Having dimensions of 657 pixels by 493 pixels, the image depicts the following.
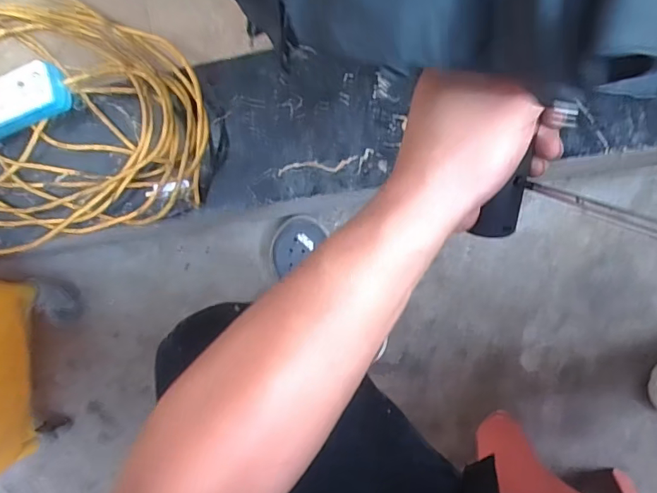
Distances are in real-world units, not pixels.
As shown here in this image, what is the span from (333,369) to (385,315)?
40 mm

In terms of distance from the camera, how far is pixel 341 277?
0.246m

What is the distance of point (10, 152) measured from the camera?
0.813m

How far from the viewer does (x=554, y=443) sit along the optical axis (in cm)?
73.3

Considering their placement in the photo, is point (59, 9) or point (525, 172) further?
point (59, 9)

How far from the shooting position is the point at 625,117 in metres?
0.588

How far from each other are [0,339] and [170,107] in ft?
1.380

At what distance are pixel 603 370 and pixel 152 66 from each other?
82.1cm

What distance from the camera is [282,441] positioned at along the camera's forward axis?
0.255m

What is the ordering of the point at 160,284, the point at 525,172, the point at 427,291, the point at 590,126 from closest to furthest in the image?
the point at 525,172 → the point at 590,126 → the point at 427,291 → the point at 160,284

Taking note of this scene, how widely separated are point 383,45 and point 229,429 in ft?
0.624

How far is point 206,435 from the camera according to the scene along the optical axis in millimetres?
242

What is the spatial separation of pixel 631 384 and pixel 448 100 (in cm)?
69.4

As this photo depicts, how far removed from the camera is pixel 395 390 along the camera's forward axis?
0.805m

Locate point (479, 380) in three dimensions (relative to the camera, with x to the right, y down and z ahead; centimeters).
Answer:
(25.9, 23.0, 78.0)

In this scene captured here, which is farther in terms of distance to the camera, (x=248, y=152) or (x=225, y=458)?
(x=248, y=152)

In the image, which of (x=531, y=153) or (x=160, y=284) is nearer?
(x=531, y=153)

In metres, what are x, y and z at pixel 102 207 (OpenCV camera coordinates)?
(-0.332, -0.050, 0.778)

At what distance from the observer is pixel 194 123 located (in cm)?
72.5

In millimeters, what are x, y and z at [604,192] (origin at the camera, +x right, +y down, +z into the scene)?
(439, -82, 749)

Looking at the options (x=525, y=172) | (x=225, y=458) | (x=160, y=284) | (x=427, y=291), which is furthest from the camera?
(x=160, y=284)

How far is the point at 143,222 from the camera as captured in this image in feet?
2.481

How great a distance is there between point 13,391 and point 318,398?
0.725m
